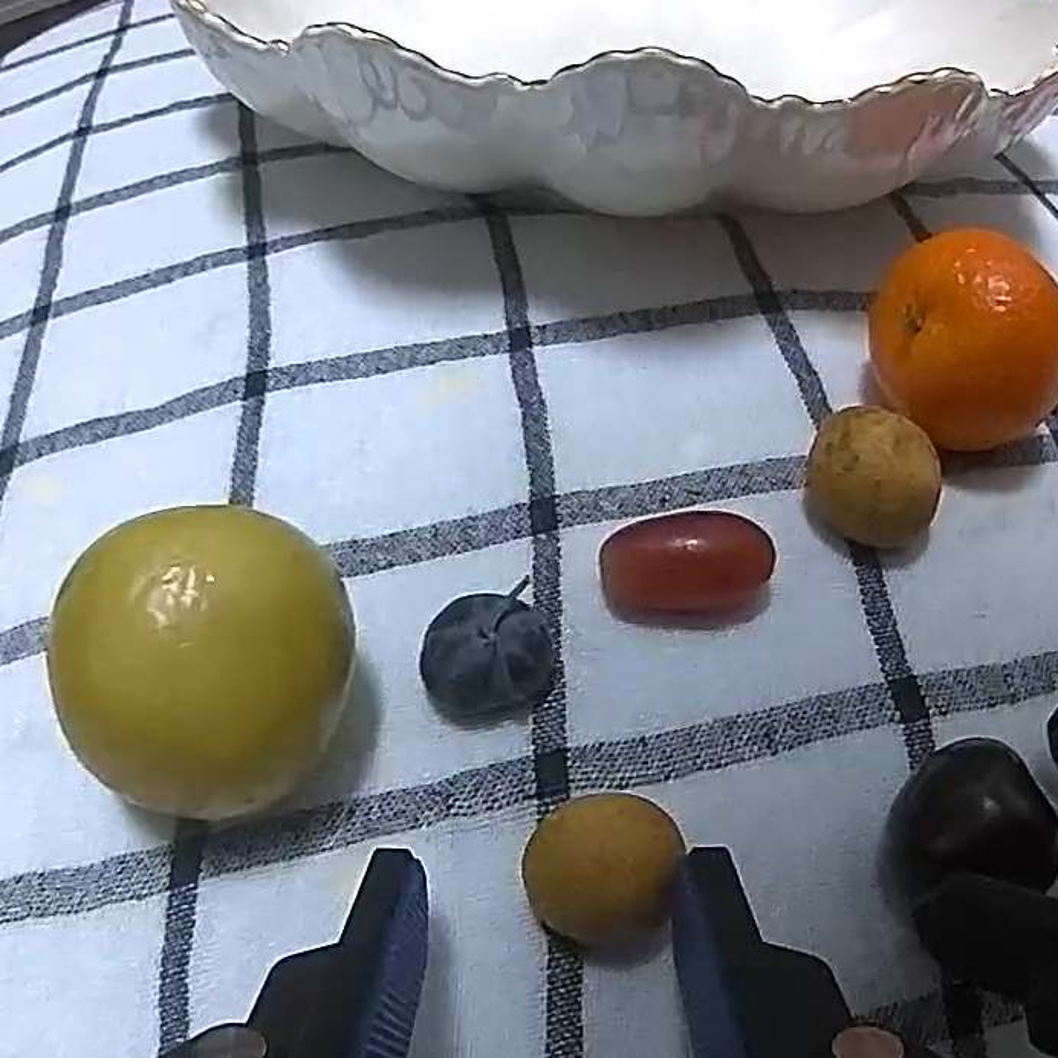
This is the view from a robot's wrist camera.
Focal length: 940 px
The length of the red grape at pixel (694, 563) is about 30 mm.
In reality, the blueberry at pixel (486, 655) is 22 mm wide.
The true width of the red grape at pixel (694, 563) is 17 mm.
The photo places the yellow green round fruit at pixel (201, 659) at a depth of 115 mm.
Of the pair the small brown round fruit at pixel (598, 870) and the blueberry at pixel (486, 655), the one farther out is the blueberry.
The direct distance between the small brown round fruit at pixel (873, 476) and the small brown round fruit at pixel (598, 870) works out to 85 mm.
